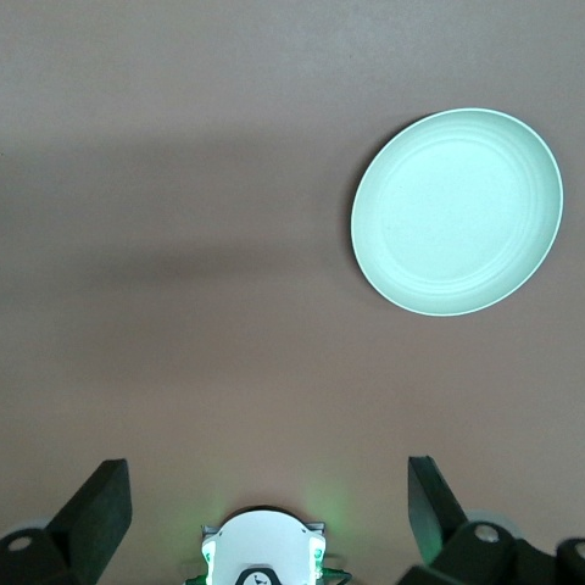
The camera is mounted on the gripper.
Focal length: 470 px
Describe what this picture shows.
A pale mint-green plate rests on a plain greyish-brown surface, with two dark gripper fingers and a white device with green lights at the bottom edge.

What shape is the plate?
The plate is round.

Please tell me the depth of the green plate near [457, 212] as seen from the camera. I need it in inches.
20.1

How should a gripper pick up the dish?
Grip it gently by the rim and keep it level while lifting.

